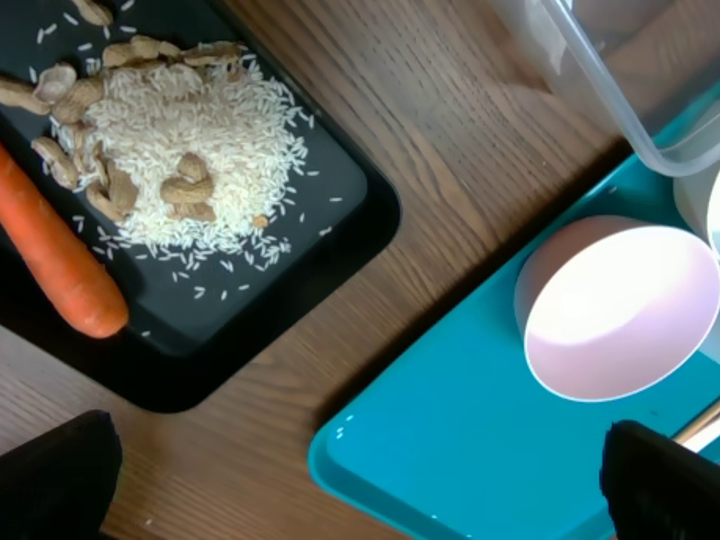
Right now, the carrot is 227 mm from the gripper tips.
